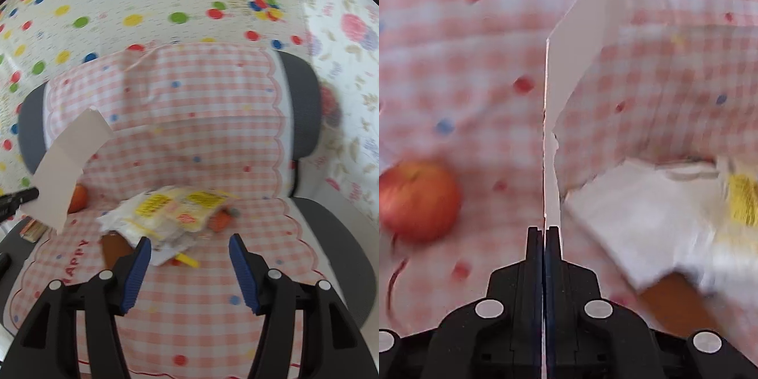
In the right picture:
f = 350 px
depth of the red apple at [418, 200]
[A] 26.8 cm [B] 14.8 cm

[A] 26.8 cm

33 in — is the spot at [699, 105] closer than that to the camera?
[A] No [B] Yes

[B] Yes

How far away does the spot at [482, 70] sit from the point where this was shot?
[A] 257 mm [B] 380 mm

[A] 257 mm

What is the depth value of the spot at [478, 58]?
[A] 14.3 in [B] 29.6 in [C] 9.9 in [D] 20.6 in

[C] 9.9 in

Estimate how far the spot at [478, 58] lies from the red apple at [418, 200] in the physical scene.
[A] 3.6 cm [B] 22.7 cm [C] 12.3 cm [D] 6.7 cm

[C] 12.3 cm

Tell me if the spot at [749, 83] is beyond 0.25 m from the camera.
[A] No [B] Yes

[B] Yes

